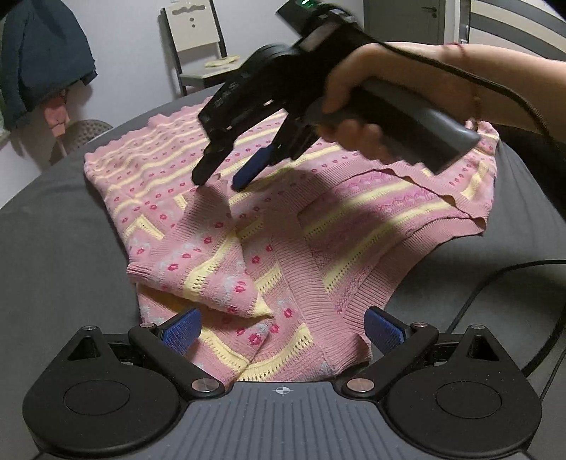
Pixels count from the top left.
Would you say the pink sweater located at <283, 226> sits under 15 cm away from the camera? Reply YES or NO.

NO

What's the depth of point <172, 96> in this frame in cm? Roughly is fine. Leave out the unit.

143

How much farther into the scene does the spot located at <59, 230> lie than point <210, 288> in cm? Roughly is fine. Leave out the unit.

10

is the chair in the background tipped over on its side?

No, it's upright

Quick one: point <96, 176> nearer the lens than point <115, 216>? Reply YES or NO.

NO

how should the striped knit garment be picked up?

Gently pinch a fold, don't tug the knit

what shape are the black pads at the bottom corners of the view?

They're rounded, almost circular discs.

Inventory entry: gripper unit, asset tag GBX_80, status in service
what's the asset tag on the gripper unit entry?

GBX_80

